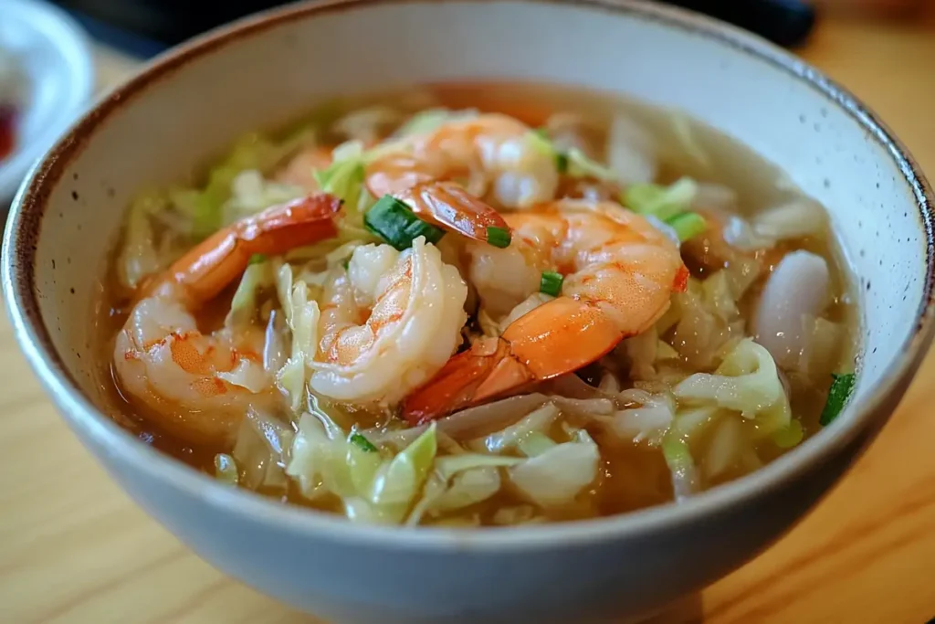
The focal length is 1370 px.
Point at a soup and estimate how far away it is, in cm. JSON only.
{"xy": [481, 308], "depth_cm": 23.9}
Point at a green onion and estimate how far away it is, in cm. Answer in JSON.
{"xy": [398, 224], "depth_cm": 23.7}
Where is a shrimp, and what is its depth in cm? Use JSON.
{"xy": [569, 321], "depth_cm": 22.4}
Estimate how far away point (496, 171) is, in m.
0.270
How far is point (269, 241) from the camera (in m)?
0.250
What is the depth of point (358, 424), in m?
0.233
